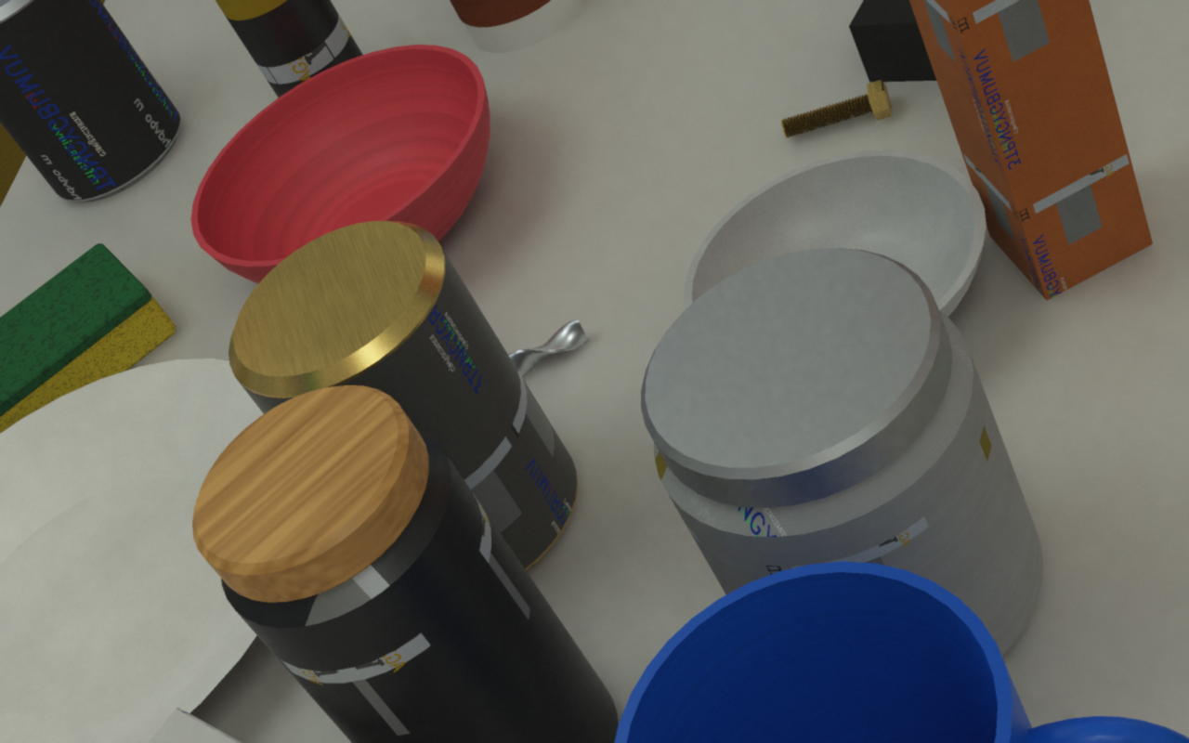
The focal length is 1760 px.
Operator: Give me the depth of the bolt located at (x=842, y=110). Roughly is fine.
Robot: About 0.67 m.
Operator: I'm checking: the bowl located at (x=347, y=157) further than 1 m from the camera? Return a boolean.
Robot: False
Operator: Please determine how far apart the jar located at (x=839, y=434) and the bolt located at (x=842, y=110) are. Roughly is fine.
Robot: About 0.28 m.
